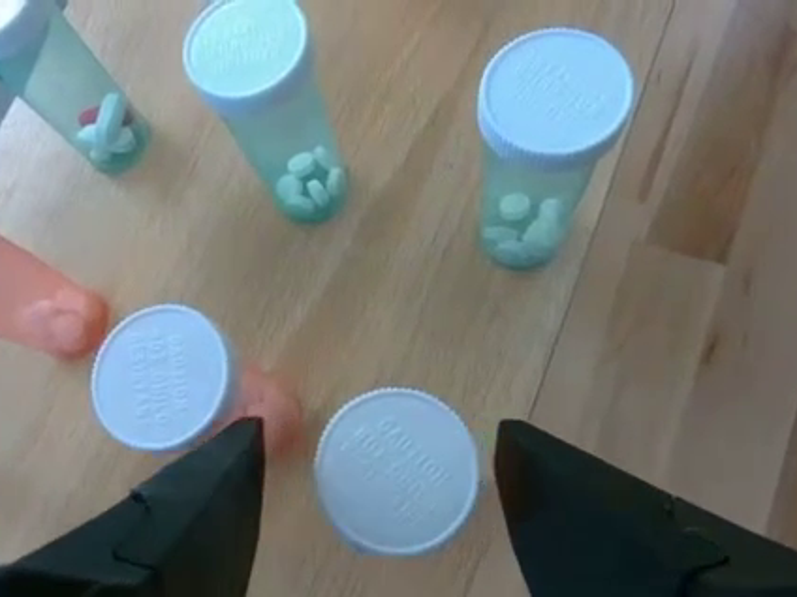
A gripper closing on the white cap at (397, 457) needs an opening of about 2.5 centimeters.
